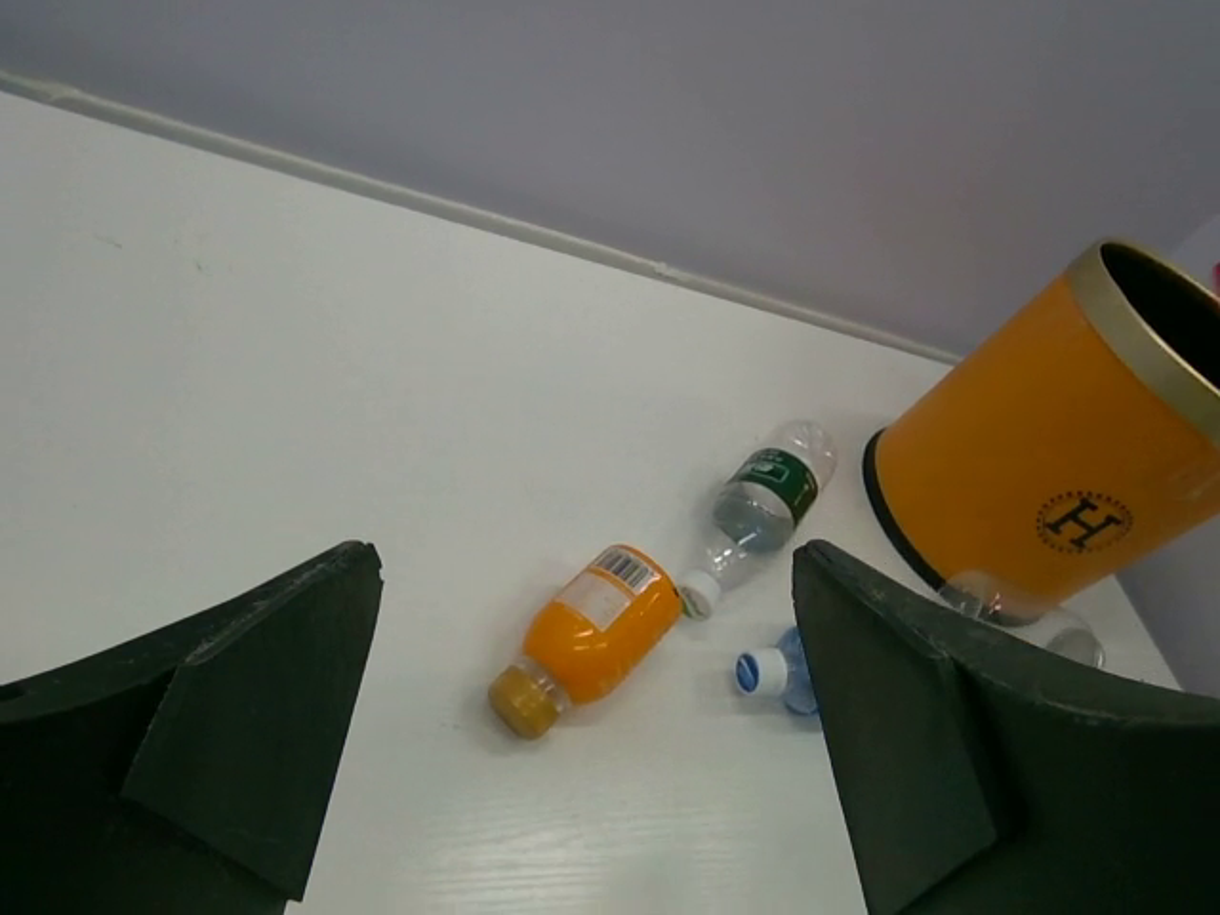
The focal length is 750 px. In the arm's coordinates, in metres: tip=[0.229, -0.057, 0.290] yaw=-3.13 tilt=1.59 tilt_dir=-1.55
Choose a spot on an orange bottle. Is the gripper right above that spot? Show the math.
Orange bottle: pixel (607, 618)
Spot straight below the gripper: (354, 861)
Offset right in the image: about 0.101 m
Offset up in the image: about 0.120 m
Image right, in the arm's axes = (cos(yaw), sin(yaw)) = (cos(-3.13), sin(-3.13)) = (-1.000, -0.012)
Image up, in the arm's axes = (-sin(yaw), cos(yaw)) = (0.012, -1.000)
Move = offset right * image right + offset up * image up = 0.101 * (-1.000, -0.012) + 0.120 * (0.012, -1.000) = (-0.100, -0.121) m
New position = tip + move = (0.229, -0.057) + (-0.100, -0.121) = (0.129, -0.178) m
Distance to move = sqrt((-0.100)^2 + (-0.121)^2) = 0.157 m
Lined up (within 0.02 m)? 0.157 >= 0.02, so no
